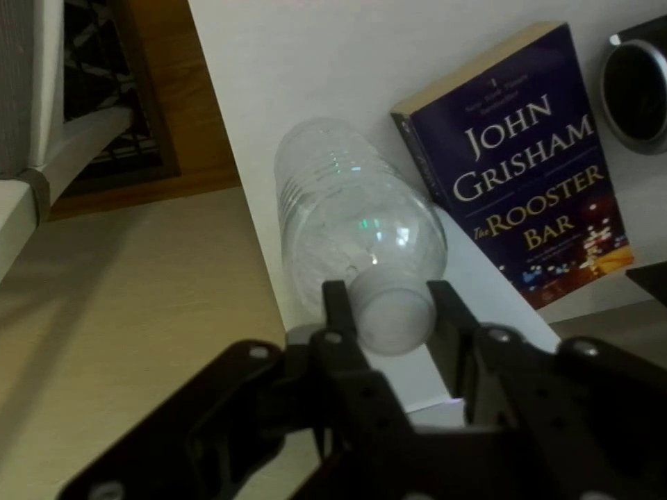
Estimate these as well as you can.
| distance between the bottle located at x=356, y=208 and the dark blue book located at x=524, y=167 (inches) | 7.7 |
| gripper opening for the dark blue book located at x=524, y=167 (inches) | 4.1 |
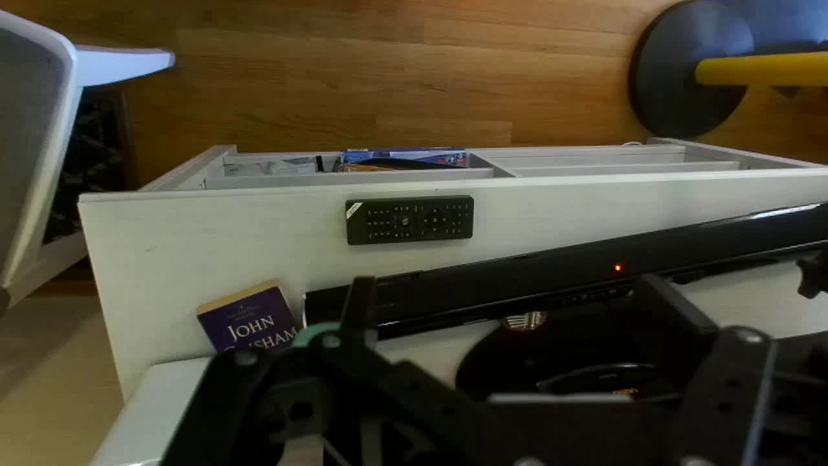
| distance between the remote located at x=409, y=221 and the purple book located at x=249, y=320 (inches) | 9.1 |
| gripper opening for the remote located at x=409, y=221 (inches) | 2.2 |
